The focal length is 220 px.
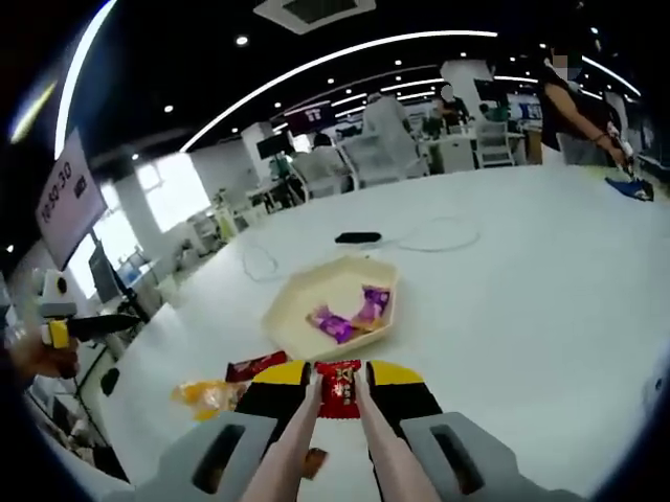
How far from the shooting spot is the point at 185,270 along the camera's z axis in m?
3.625

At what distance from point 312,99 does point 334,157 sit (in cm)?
406.9

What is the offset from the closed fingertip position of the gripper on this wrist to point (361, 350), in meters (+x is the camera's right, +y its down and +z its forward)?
(0.016, 0.055, 0.124)

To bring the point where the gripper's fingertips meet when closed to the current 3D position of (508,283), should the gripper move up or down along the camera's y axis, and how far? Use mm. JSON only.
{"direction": "up", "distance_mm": 21}

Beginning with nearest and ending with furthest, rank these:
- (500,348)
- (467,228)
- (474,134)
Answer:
(500,348) → (467,228) → (474,134)

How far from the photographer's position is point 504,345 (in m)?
0.179

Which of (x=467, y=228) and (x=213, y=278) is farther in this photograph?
(x=213, y=278)

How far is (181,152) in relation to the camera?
389.1 centimetres

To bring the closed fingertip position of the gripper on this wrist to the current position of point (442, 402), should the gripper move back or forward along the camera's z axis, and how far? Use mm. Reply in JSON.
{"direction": "forward", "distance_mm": 34}

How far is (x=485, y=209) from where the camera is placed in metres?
0.443

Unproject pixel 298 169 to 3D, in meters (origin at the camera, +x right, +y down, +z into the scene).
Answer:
(-0.398, -0.896, 2.063)

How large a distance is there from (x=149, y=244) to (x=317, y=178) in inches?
152.26

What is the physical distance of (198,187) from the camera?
14.326ft

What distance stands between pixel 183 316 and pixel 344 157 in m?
1.661

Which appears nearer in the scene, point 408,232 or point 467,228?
point 467,228

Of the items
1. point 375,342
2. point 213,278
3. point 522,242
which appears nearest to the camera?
point 375,342

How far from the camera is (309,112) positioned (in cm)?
230.4

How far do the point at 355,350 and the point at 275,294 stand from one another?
0.758ft

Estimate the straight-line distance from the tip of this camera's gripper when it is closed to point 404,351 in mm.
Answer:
131

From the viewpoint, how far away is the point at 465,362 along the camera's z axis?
187mm

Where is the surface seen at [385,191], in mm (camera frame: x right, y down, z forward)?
(179, -259, 807)

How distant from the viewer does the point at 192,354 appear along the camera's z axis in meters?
0.336

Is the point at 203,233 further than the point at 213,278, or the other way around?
the point at 203,233

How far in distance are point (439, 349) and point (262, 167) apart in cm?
613.8

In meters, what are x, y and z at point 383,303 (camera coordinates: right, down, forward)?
(0.060, 0.059, 0.288)

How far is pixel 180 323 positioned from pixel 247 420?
0.570 m

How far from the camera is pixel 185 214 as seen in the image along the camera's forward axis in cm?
406.9
